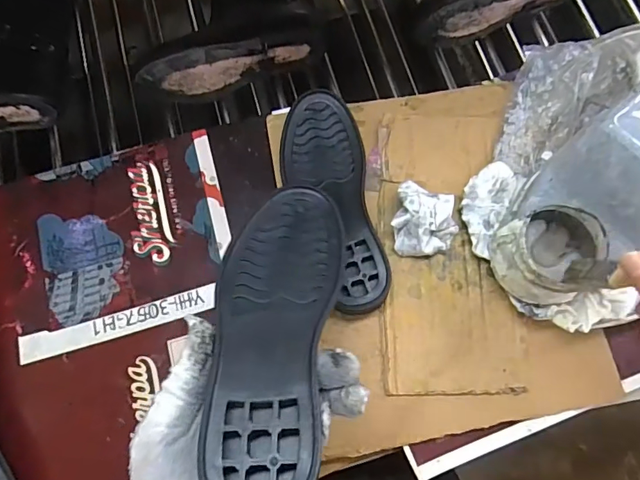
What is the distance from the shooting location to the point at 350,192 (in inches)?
16.81

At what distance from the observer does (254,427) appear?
242mm

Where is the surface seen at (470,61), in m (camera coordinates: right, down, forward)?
(0.268, -0.318, 0.822)

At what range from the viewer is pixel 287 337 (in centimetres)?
27.4

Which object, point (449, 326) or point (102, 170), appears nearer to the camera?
point (449, 326)

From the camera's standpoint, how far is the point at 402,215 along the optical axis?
395mm

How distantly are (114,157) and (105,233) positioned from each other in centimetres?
7.9

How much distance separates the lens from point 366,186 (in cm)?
44.2

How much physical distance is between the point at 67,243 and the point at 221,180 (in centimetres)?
15.8

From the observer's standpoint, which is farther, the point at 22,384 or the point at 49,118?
the point at 49,118

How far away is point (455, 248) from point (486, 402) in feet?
0.439

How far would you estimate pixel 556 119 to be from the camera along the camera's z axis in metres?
0.444

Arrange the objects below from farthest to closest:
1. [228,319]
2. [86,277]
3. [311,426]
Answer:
1. [86,277]
2. [228,319]
3. [311,426]

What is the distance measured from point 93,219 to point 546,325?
0.430 m

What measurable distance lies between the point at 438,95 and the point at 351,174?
13.5 centimetres

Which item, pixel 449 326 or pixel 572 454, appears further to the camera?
pixel 572 454

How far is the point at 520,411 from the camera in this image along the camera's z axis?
1.266 feet

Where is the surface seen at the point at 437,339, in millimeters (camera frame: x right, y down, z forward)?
(100, 84, 393)

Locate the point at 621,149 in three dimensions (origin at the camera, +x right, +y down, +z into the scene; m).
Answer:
(0.206, -0.062, 0.312)

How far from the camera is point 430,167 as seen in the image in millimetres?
443

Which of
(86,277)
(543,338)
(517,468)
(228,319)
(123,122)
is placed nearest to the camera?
(228,319)

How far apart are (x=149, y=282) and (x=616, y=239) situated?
0.406 metres

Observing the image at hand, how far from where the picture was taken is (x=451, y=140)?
0.452 metres
